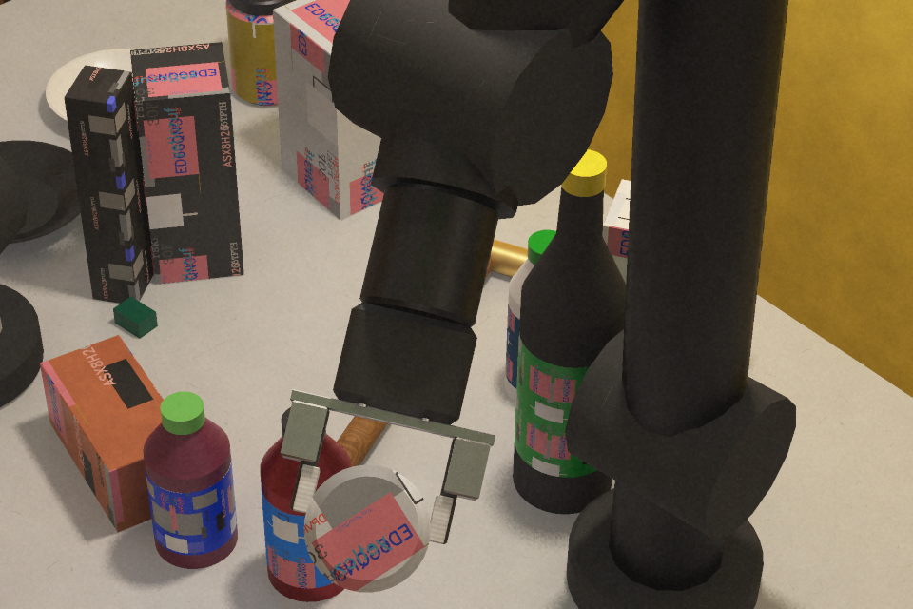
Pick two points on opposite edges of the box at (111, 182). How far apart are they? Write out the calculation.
True size ~ 5.7 cm
Endpoints: (77, 187), (144, 179)
Apparent size = sqrt((144 - 77)**2 + (187 - 179)**2) = 67 px
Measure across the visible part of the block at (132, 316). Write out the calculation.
True size ~ 3.5 cm
Endpoints: (117, 306), (153, 329)
Apparent size = sqrt((153 - 117)**2 + (329 - 306)**2) = 43 px
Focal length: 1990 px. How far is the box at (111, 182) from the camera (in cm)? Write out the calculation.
Distance from the camera = focal length * true size / apparent size = 1990 * 5.7 / 67 = 169.3 cm
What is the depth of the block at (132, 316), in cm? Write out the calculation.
Distance from the camera = focal length * true size / apparent size = 1990 * 3.5 / 43 = 162.0 cm
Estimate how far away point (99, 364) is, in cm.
150.9
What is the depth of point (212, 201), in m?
1.63
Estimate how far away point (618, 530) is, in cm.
138.1
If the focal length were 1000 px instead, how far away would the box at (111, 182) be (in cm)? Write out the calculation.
Distance from the camera = focal length * true size / apparent size = 1000 * 5.7 / 67 = 85.1 cm
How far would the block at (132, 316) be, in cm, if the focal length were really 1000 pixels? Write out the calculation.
Distance from the camera = focal length * true size / apparent size = 1000 * 3.5 / 43 = 81.4 cm
